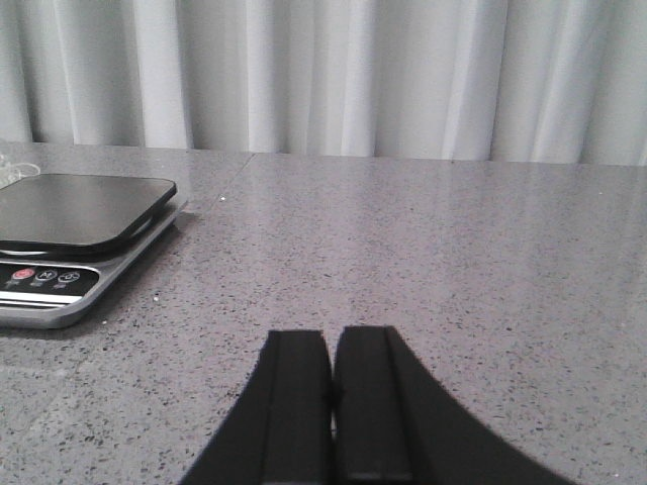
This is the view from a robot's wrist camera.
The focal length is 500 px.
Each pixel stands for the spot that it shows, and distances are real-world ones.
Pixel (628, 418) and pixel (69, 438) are 27 cm apart.
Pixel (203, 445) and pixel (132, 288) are 16 cm apart.
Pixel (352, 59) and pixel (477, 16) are 16 cm apart.
